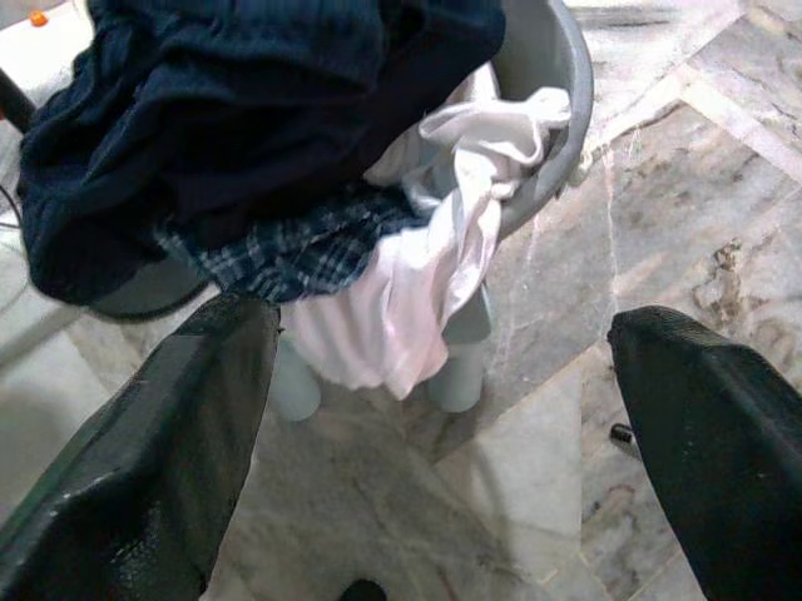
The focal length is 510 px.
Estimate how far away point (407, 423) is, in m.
0.811
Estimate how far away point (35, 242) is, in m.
0.248
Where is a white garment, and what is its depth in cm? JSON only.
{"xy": [371, 334], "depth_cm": 29.1}
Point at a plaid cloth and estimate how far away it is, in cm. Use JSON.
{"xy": [316, 253], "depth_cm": 26.9}
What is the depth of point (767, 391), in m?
0.065
